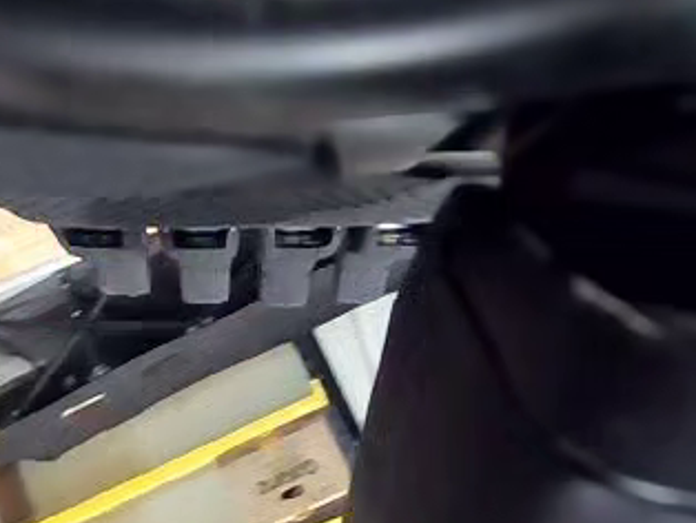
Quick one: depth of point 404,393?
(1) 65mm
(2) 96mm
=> (1) 65mm
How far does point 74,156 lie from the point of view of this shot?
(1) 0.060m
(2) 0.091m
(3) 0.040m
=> (1) 0.060m
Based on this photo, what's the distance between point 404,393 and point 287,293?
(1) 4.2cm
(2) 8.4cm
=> (2) 8.4cm
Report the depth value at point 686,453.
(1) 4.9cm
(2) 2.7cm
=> (1) 4.9cm
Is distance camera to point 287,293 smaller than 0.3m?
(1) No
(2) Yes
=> (2) Yes
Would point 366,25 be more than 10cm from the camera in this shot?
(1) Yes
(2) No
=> (2) No
